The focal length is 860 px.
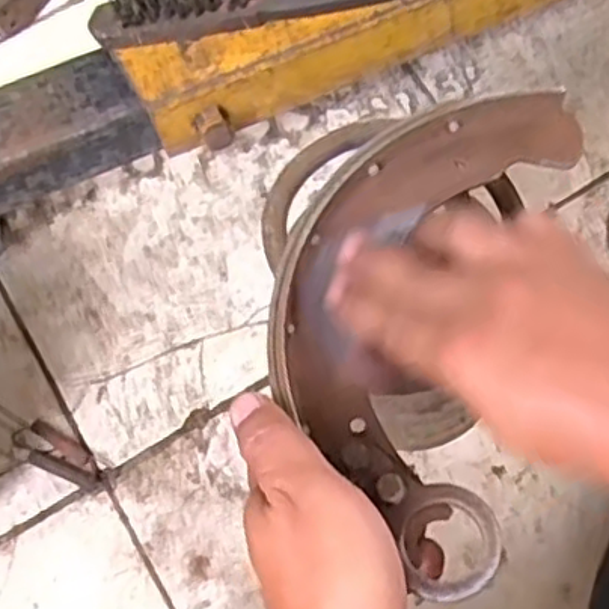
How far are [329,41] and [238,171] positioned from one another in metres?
0.18

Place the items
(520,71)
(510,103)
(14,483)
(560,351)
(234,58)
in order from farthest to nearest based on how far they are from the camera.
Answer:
1. (520,71)
2. (14,483)
3. (234,58)
4. (510,103)
5. (560,351)

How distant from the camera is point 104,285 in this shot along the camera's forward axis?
720mm

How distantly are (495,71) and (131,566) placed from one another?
51.4 centimetres

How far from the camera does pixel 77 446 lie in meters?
0.69

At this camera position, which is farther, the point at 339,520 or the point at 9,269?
the point at 9,269

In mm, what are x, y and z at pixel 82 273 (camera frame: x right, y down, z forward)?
(-186, -26, 724)

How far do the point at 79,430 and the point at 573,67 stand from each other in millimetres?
524

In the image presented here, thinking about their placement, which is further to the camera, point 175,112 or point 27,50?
point 27,50

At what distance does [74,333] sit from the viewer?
2.333 feet

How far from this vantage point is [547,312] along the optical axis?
0.971 ft

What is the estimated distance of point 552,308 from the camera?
296 millimetres

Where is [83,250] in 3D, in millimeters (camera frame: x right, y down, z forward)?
(-186, -45, 728)

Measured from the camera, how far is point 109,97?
1.922 feet

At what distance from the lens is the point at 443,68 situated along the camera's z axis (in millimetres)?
757

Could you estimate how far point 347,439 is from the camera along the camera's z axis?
33.7 centimetres

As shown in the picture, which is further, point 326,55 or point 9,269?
point 9,269

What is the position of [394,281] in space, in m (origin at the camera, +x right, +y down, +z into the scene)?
(0.037, -0.010, 0.352)

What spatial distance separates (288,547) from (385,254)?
133mm

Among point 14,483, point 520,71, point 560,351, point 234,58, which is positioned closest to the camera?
point 560,351

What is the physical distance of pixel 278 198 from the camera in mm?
425

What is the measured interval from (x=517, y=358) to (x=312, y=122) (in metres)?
0.50
